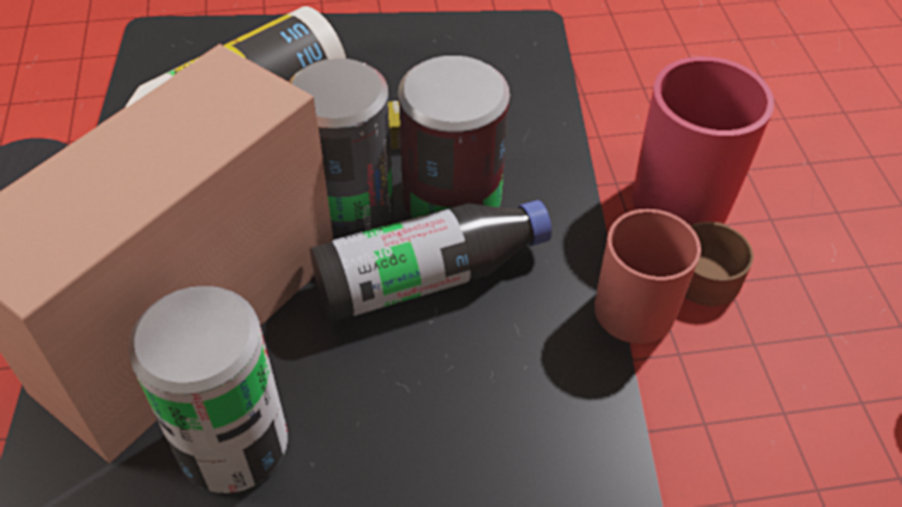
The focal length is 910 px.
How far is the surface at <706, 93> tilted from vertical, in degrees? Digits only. 1
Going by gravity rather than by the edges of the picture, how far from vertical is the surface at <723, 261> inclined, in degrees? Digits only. 89
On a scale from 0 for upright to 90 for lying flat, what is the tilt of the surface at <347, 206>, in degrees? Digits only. 0
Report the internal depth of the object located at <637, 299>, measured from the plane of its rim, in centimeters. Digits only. 6.9
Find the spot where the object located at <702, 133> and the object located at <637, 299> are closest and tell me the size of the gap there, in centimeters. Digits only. 4.6
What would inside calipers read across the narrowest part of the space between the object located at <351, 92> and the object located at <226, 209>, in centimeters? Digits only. 0.5
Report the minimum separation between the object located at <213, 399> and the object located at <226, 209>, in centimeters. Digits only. 1.7
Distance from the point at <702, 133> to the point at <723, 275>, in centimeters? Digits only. 11.1
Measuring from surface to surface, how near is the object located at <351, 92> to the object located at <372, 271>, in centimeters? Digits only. 1.7
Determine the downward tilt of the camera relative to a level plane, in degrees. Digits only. 51
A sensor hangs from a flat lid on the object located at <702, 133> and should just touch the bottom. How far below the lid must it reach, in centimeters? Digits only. 10.2
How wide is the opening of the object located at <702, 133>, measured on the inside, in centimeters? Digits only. 7.2
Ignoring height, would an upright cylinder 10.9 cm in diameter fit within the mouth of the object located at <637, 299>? no
